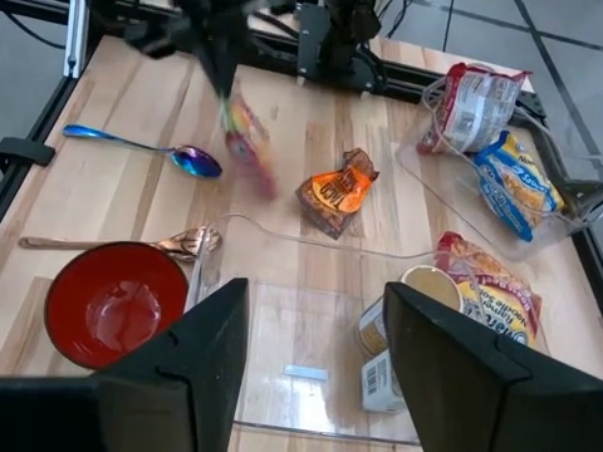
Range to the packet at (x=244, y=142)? 0.466 m
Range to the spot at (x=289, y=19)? 0.732 m
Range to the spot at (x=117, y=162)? 0.484 m
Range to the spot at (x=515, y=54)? 2.820 m
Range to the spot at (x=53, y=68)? 1.698 m
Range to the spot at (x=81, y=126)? 0.489 m
